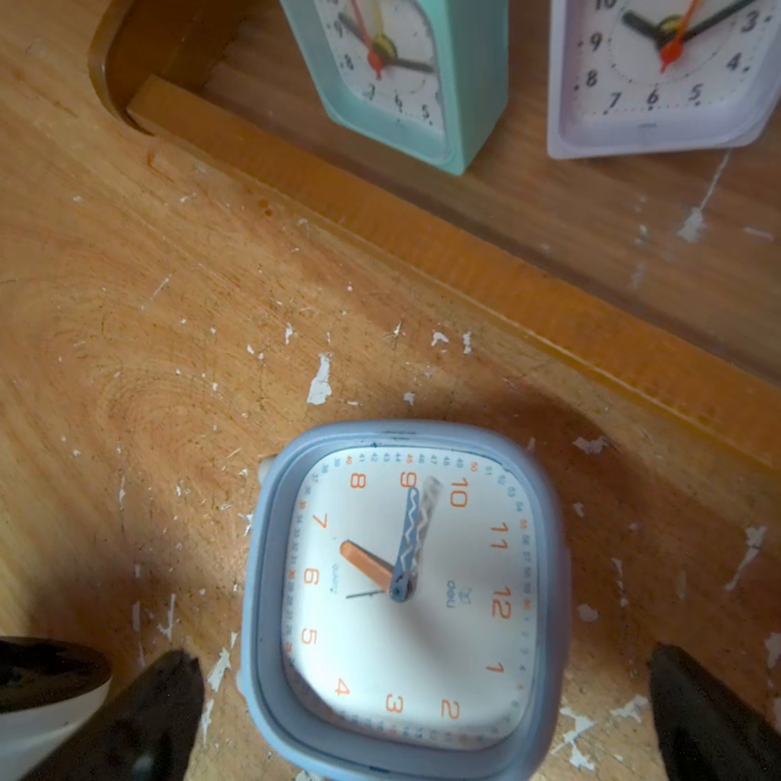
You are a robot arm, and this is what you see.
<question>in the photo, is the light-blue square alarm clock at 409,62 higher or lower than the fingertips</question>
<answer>higher</answer>
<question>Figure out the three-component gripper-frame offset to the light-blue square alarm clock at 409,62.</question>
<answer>left: 0.4cm, up: 11.0cm, forward: 9.4cm</answer>
